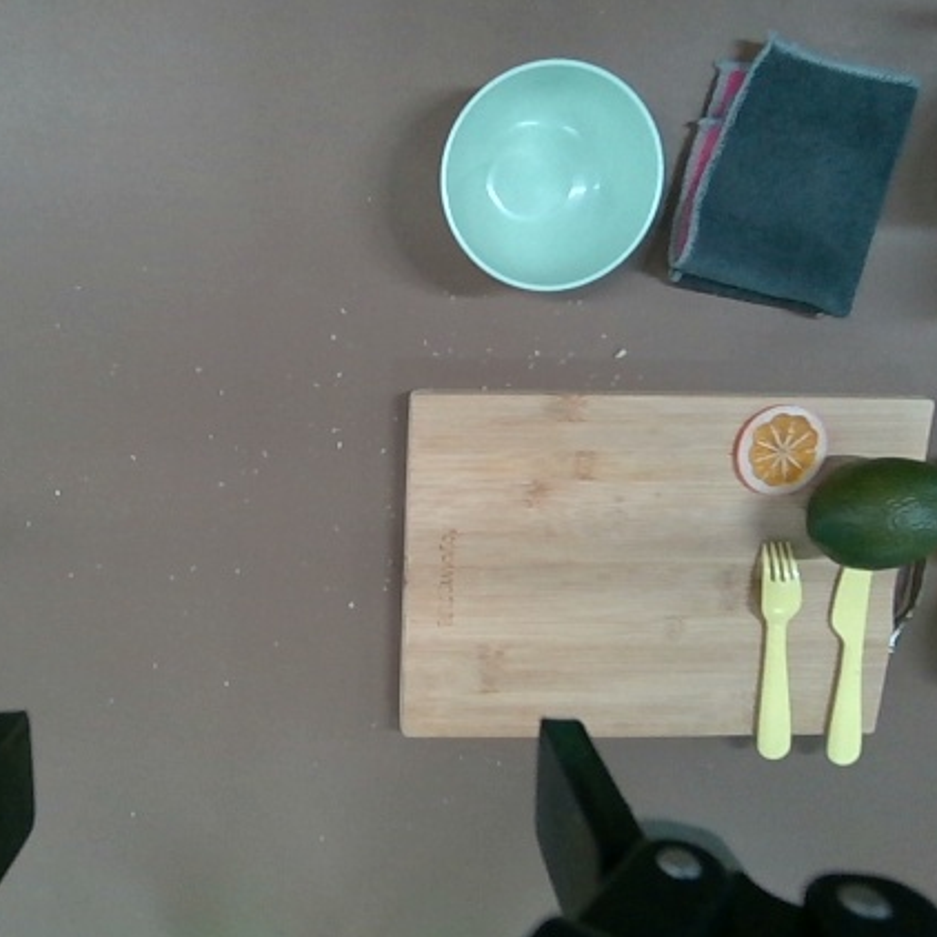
[request] How far left or right, up or down, and forward or back must the fingertips move to reach the blue bowl at 553,156?
[reply] 13.1 cm to the right, 17.4 cm up and 34.7 cm forward to get there.
[request] how far to the cutting board at 582,531 from the fingertips
[reply] roughly 41.4 cm
